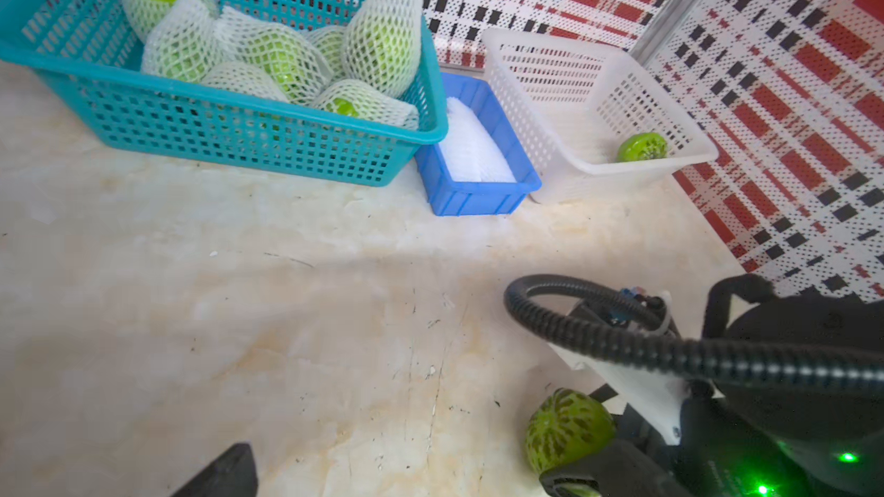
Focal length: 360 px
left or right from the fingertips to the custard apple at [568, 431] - Right.
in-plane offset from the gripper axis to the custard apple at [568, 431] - 10.8 cm right and 14.6 cm down.
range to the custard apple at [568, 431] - 27.5 cm.
